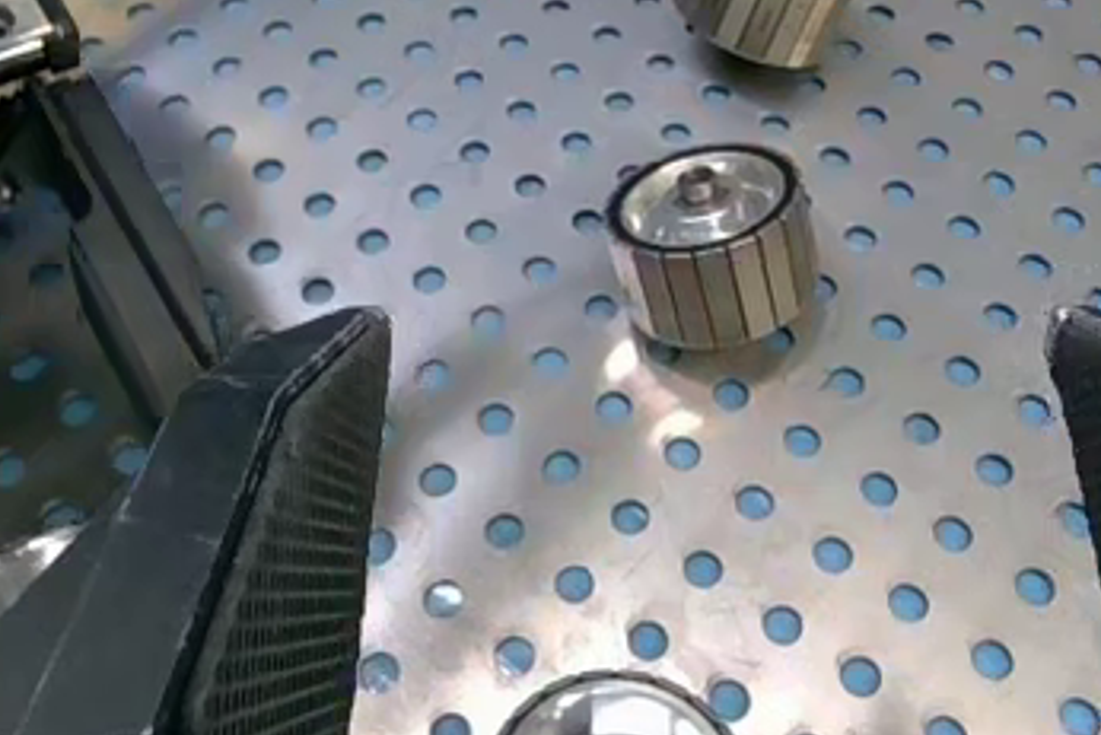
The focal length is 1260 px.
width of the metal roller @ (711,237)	3.4 cm
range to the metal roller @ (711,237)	22.1 cm
